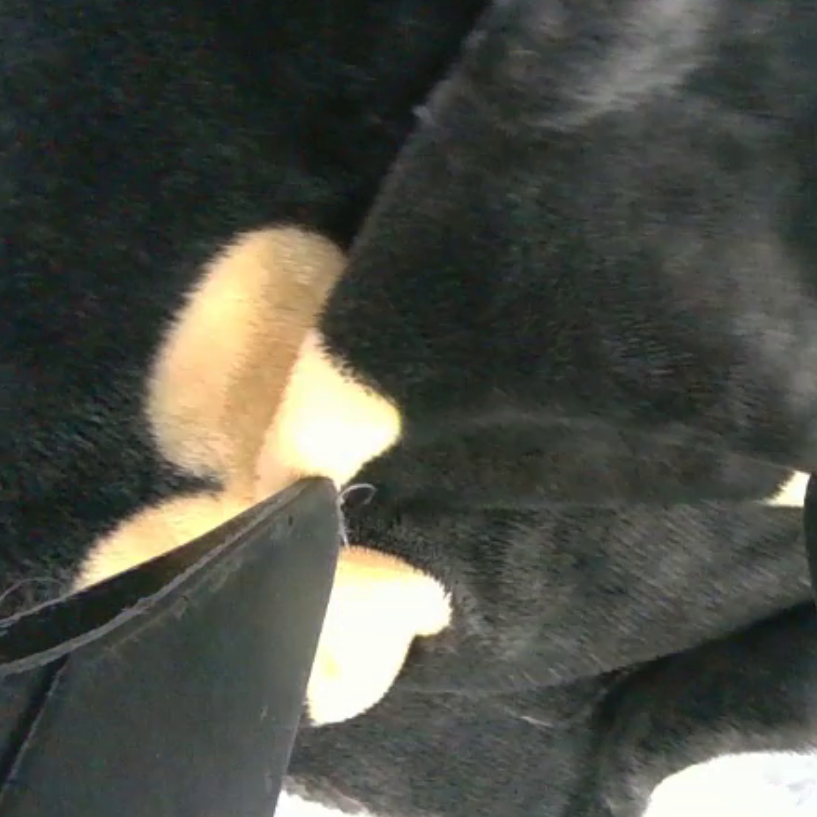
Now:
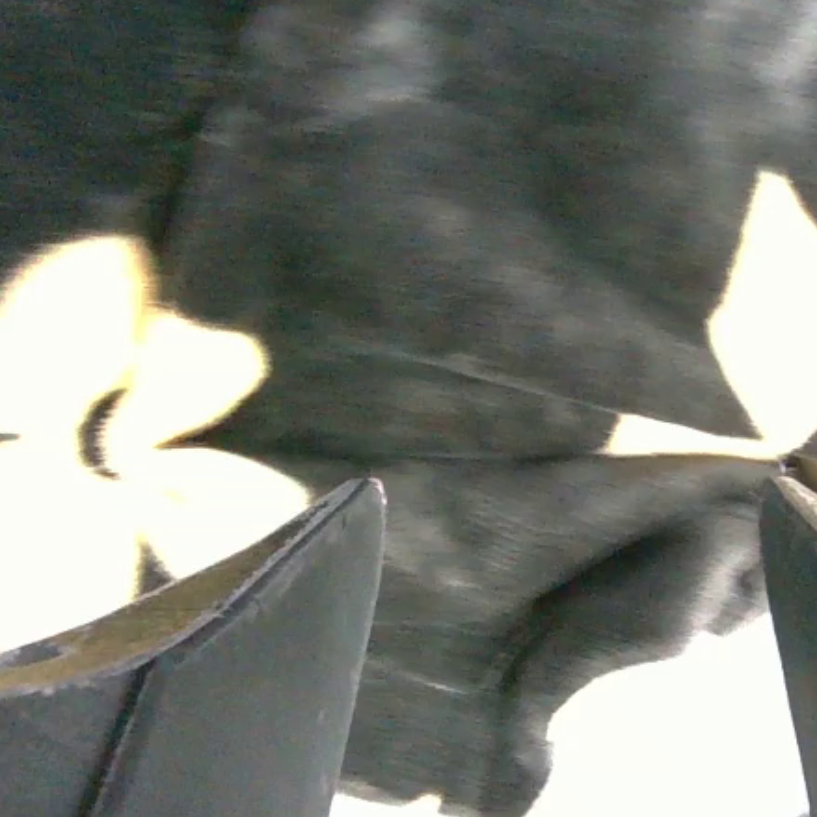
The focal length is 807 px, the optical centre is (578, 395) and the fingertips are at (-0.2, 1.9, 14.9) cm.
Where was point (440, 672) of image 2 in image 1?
[527, 703]
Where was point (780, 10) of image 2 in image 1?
out of view
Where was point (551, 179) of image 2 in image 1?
[807, 200]
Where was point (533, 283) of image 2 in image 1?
[765, 333]
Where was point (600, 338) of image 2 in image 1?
out of view
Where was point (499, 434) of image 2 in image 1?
[658, 491]
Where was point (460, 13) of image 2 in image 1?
out of view
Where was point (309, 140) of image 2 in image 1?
[535, 138]
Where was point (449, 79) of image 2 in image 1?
[721, 67]
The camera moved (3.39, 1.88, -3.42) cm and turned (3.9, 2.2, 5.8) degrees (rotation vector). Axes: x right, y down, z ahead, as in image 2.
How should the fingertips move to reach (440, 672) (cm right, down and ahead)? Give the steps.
Match in image 1: (527, 703)
Lens distortion: small
Corrected for the turn = (527, 703) rotated by (-3.9, -2.2, -5.8) degrees = (529, 774)
Parallax in y = 774 - 672 = 102 px
Pixels from centre = 774 - 395 = 379 px
Depth = (focal length · move down - pixels from centre · move ahead) / parallax = (807 · 1.88 - 379 · (-3.42)) / 102 = (1517.16 - (-1296.18)) / 102 = 2813.34 / 102 = 27.6 cm
Right of the camera = (x - centre x) · depth / focal length = (440 - 578) · 27.6 / 807 = -4.7 cm
Down from the camera = (y - centre y) · depth / focal length = (672 - 395) · 27.6 / 807 = 9.5 cm
Offset = (right, down, depth) - fingertips = (-4.7, 9.5, 27.6) - (-0.2, 1.9, 14.9) = (-4.5, 7.6, 12.7) cm
Between the fingers? no
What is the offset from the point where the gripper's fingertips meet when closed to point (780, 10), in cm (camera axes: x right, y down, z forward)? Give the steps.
Match in image 1: out of view, so can't triangulate
Depth by eye ≈ 16.1 cm
Right of the camera = (x - centre x) · depth / focal length = (780 - 578) · 16.1 / 807 = 4.0 cm
Down from the camera = (y - centre y) · depth / focal length = (10 - 395) · 16.1 / 807 = -7.7 cm
Offset = (right, down, depth) - fingertips = (4.0, -7.7, 16.1) - (-0.2, 1.9, 14.9) = (4.2, -9.6, 1.2) cm
Between the fingers? no
